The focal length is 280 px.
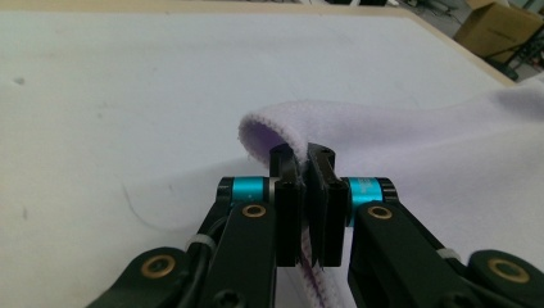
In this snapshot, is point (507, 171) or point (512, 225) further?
point (507, 171)

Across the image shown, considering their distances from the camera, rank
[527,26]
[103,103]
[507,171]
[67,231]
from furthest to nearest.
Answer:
[527,26], [507,171], [103,103], [67,231]

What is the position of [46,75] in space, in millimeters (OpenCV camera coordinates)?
(-154, -54, 188)

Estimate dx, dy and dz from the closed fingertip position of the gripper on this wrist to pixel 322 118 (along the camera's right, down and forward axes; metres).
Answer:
(0.020, -0.028, 0.050)

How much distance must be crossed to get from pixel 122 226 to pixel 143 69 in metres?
0.131

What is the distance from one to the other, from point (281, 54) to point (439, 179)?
18.2 centimetres

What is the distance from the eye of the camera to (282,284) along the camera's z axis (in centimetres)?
13.9

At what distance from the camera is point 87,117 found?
0.174m

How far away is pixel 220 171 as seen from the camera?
174 millimetres

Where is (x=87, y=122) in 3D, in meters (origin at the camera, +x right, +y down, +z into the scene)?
(-0.115, -0.020, 0.172)

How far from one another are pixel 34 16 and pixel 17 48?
0.048m

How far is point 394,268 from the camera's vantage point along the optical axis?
0.177 feet

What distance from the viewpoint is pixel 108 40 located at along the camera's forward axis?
22.9cm

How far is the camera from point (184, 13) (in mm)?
288

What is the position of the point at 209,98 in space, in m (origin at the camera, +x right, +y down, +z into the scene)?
(-0.048, -0.043, 0.214)

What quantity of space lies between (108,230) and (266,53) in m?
0.211

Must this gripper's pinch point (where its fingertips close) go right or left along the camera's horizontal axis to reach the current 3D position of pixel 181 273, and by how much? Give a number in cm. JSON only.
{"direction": "left", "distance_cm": 2.6}

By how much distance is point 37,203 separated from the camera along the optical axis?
0.135 m

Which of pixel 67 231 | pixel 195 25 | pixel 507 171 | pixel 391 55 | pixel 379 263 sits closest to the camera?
pixel 379 263

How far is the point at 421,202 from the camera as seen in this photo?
19.0cm

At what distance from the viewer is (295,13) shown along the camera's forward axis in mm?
358

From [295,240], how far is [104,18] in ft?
0.888

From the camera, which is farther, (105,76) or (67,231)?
(105,76)

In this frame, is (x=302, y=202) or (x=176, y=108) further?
(x=176, y=108)

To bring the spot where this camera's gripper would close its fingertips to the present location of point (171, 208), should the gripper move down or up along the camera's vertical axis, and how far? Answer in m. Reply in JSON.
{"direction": "down", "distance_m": 0.022}

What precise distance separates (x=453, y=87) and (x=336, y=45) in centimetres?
15.2

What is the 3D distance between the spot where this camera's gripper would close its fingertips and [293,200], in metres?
0.033
